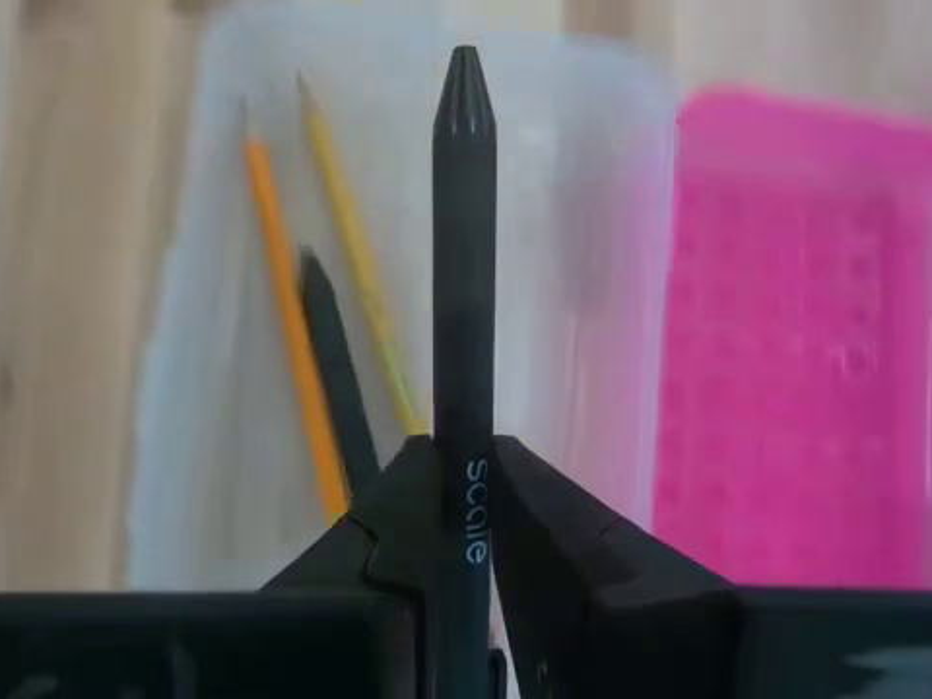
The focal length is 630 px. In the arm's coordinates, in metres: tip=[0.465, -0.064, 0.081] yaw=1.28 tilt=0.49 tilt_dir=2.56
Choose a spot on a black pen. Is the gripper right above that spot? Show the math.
Black pen: pixel (465, 133)
Where the gripper would land: (387, 445)
Offset right in the picture ~ -0.005 m (as if seen from straight overhead; perspective puts the point's pixel right of the landing spot)
Offset up in the picture ~ 0.045 m
Picture right, in the arm's axes = (cos(yaw), sin(yaw)) = (cos(1.28), sin(1.28)) = (0.287, 0.958)
Picture up, in the arm's axes = (-sin(yaw), cos(yaw)) = (-0.958, 0.287)
Move = offset right * picture right + offset up * picture up = -0.005 * (0.287, 0.958) + 0.045 * (-0.958, 0.287) = (-0.045, 0.008) m
Target = tip + move = (0.465, -0.064) + (-0.045, 0.008) = (0.420, -0.056) m
Length of the move = sqrt((-0.045)**2 + 0.008**2) = 0.046 m
Lined up (within 0.02 m)? 0.046 >= 0.02, so no
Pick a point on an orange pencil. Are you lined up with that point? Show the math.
Orange pencil: pixel (313, 408)
Where the gripper would land: (387, 445)
Offset right in the picture ~ -0.023 m
Offset up in the picture ~ 0.011 m
Picture right, in the arm's axes = (cos(yaw), sin(yaw)) = (cos(1.28), sin(1.28)) = (0.287, 0.958)
Picture up, in the arm's axes = (-sin(yaw), cos(yaw)) = (-0.958, 0.287)
Move = offset right * picture right + offset up * picture up = -0.023 * (0.287, 0.958) + 0.011 * (-0.958, 0.287) = (-0.017, -0.019) m
Target = tip + move = (0.465, -0.064) + (-0.017, -0.019) = (0.448, -0.083) m
Length of the move = sqrt((-0.017)**2 + (-0.019)**2) = 0.025 m
Lined up (within 0.02 m)? 0.025 >= 0.02, so no
